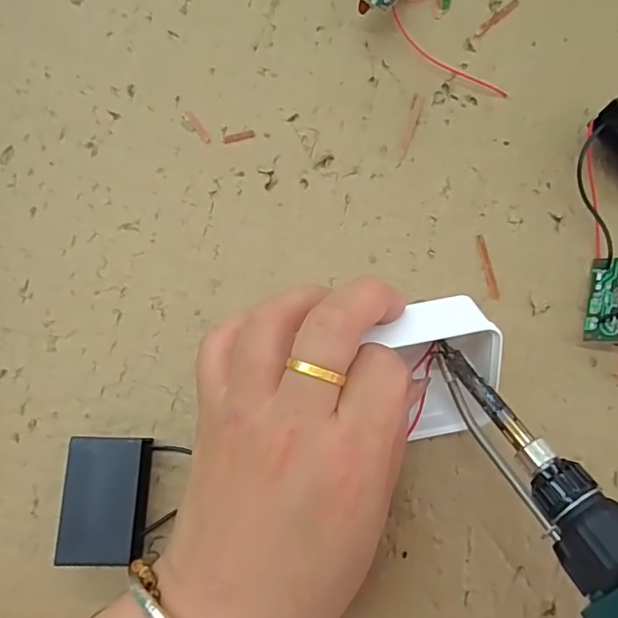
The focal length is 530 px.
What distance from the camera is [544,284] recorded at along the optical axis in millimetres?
246

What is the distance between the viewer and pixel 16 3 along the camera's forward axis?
28.1 centimetres

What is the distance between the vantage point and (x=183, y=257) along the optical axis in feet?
0.820

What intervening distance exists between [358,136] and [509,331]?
0.121m

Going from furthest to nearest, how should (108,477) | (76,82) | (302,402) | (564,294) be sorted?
(76,82) > (564,294) > (108,477) > (302,402)

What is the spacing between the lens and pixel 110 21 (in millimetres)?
278

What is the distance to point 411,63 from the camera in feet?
0.896

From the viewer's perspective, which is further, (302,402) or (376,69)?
(376,69)

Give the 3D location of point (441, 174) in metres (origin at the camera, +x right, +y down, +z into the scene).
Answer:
(0.066, -0.067, 0.258)

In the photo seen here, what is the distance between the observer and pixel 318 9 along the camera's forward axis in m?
0.280

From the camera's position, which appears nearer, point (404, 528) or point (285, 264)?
point (404, 528)

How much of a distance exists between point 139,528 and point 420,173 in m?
0.202

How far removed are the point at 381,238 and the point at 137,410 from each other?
136 millimetres

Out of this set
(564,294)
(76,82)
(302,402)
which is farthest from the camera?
(76,82)

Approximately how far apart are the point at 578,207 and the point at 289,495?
19.8 cm

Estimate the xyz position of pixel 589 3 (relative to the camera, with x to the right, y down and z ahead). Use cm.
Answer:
(15.4, -16.7, 28.1)

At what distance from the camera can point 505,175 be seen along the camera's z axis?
0.259m

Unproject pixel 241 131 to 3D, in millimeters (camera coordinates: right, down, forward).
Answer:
(-33, -89, 265)

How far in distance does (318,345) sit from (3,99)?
8.60 inches

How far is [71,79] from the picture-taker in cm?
27.1

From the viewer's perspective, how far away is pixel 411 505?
0.224 m

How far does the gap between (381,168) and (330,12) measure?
0.309 ft

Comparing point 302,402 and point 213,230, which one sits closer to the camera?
point 302,402
